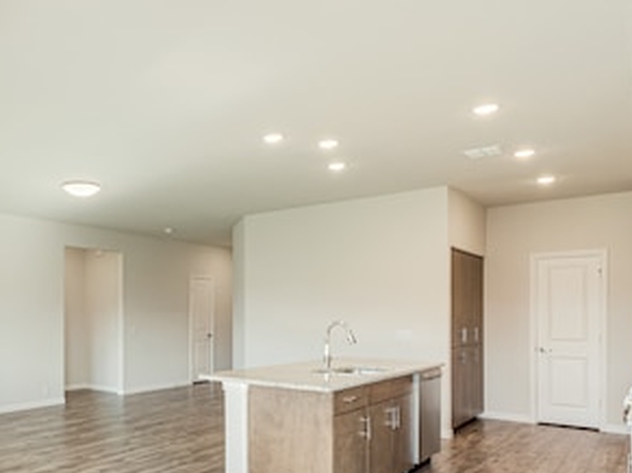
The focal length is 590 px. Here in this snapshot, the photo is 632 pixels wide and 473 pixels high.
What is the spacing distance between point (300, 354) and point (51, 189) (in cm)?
374

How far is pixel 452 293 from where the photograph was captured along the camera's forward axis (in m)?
6.89

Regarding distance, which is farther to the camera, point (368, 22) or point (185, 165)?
point (185, 165)

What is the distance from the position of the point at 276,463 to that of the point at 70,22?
2.89m

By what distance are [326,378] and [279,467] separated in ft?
2.20

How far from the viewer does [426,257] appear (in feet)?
22.9

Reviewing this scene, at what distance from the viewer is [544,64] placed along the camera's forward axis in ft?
12.5

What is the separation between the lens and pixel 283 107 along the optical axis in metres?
4.20

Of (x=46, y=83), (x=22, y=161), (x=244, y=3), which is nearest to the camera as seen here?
(x=244, y=3)

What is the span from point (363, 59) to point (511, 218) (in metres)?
5.16

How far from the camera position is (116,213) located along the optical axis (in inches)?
303

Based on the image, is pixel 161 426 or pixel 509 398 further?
pixel 509 398

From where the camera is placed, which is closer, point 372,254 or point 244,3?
point 244,3

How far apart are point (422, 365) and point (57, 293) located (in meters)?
5.29

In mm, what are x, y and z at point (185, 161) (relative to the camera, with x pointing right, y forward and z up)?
(-1207, 5394, 680)

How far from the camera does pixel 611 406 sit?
738 centimetres

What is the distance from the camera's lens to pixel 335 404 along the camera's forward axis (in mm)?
3770

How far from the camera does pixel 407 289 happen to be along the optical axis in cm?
708

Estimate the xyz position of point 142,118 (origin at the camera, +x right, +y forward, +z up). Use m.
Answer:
(-1.25, 4.18, 0.84)

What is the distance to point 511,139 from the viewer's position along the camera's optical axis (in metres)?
5.27

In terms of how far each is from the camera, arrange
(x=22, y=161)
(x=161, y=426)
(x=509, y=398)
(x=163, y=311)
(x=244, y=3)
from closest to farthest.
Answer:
(x=244, y=3) → (x=22, y=161) → (x=161, y=426) → (x=509, y=398) → (x=163, y=311)

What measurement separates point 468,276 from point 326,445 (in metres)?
4.22

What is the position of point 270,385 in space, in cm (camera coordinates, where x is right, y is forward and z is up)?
(-31, 389, -99)
